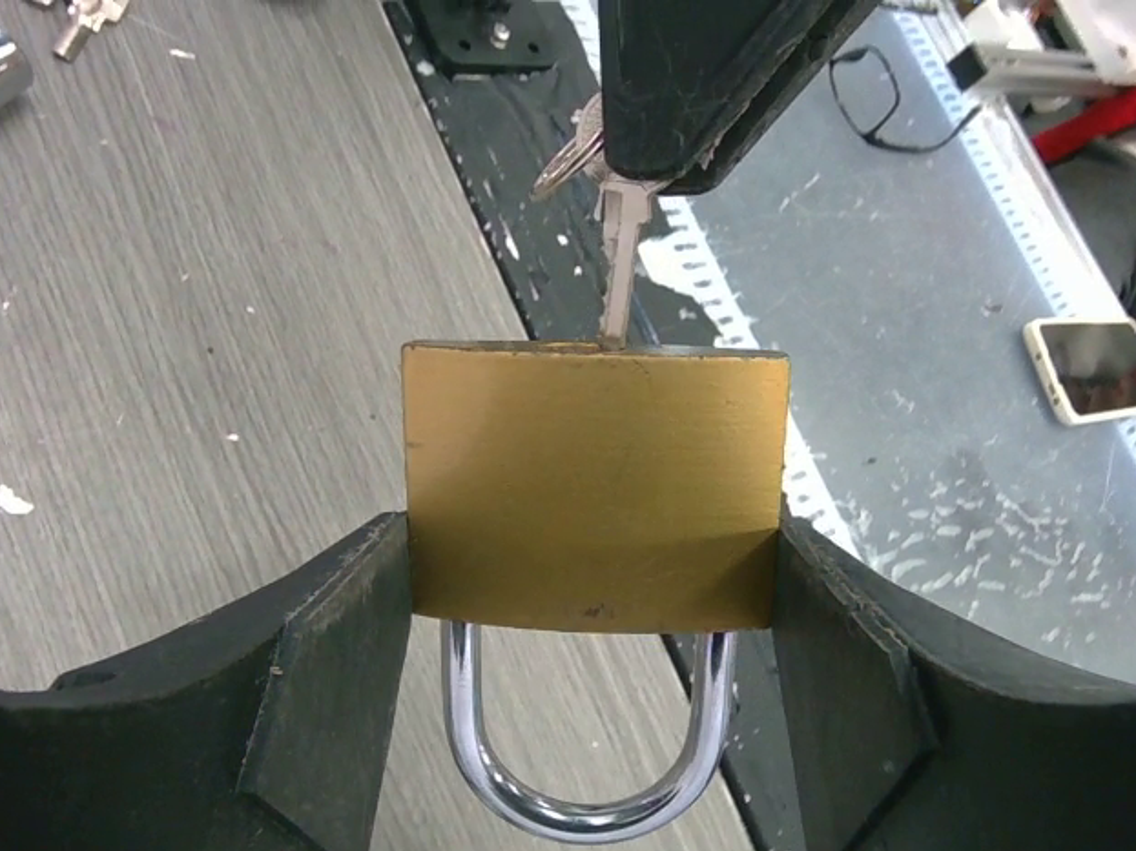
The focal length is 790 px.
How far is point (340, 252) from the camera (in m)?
0.31
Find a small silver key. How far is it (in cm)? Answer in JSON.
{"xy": [68, 50], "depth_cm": 27.8}
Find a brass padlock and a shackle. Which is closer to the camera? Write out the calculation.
Brass padlock: pixel (598, 456), depth: about 13.2 cm
Shackle: pixel (560, 820), depth: about 15.5 cm
Compare the depths: 13.2 < 15.5
Closer: brass padlock
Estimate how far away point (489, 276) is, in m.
0.34
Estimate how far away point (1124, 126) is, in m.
0.85
